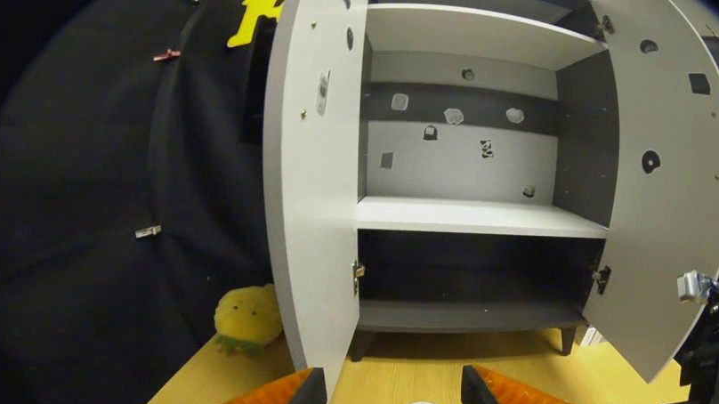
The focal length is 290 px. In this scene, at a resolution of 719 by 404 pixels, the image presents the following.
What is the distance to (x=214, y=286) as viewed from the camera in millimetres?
876

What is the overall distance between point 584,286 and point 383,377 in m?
0.444

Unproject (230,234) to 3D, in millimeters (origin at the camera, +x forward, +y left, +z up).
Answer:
(858, 423, -108)

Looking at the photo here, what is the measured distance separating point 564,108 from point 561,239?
38.4 centimetres

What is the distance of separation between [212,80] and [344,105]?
751mm

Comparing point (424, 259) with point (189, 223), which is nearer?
point (424, 259)

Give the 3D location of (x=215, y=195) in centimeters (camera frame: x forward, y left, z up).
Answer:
(84.0, 46.6, 3.7)

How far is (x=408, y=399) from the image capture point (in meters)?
0.360

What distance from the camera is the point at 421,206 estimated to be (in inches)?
22.29

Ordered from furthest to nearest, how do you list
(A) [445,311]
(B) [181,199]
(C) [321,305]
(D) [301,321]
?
(B) [181,199] > (A) [445,311] > (C) [321,305] > (D) [301,321]

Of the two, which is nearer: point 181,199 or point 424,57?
point 424,57

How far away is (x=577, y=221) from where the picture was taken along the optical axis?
17.17 inches

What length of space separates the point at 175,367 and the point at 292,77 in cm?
114.1

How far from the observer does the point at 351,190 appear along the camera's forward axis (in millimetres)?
407

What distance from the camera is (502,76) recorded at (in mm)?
610

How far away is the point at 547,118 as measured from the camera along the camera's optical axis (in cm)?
60.7

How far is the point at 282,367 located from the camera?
0.448 metres

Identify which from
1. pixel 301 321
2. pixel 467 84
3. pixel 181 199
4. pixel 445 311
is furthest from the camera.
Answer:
pixel 181 199

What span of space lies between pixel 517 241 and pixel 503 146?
0.944ft

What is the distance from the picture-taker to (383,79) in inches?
25.71

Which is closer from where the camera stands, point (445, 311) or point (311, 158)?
point (311, 158)

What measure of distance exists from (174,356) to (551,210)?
130.6 cm

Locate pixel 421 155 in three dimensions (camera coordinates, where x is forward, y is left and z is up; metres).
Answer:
(0.676, -0.148, 0.132)
